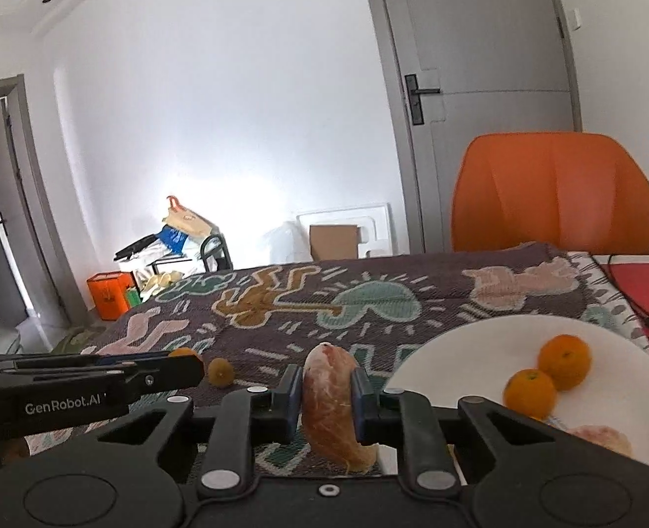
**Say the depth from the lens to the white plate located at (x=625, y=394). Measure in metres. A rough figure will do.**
about 0.2m

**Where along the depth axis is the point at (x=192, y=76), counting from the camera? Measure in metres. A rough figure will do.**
about 1.7m

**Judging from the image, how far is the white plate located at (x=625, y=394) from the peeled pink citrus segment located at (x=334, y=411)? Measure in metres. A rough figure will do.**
about 0.2m

